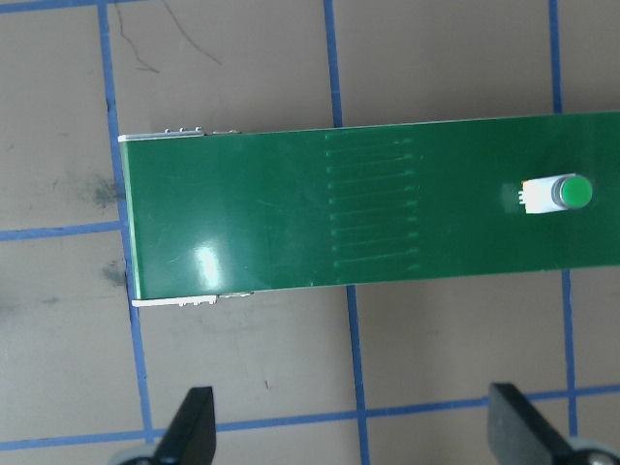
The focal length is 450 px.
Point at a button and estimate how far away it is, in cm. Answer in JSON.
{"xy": [557, 193], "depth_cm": 37.6}
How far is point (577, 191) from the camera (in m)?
0.37
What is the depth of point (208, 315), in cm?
49.7
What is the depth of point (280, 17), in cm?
48.1
